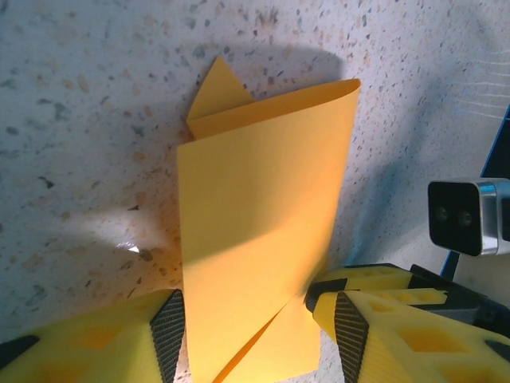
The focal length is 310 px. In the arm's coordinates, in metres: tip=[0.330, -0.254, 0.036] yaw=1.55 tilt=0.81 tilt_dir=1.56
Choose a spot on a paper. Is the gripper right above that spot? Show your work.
Paper: pixel (260, 175)
Where the gripper would land: (216, 273)
Error right in the image ~ 0.019 m
Error up in the image ~ 0.031 m
Image right, in the arm's axes = (cos(yaw), sin(yaw)) = (cos(1.55), sin(1.55)) = (0.021, 1.000)
Image up, in the arm's axes = (-sin(yaw), cos(yaw)) = (-1.000, 0.021)
Move = error right * image right + error up * image up = 0.019 * (0.021, 1.000) + 0.031 * (-1.000, 0.021) = (-0.031, 0.020) m
Target = tip + move = (0.330, -0.254) + (-0.031, 0.020) = (0.299, -0.234) m
Length of the move = sqrt((-0.031)**2 + 0.020**2) = 0.037 m
Lined up (within 0.02 m)? 0.037 >= 0.02, so no
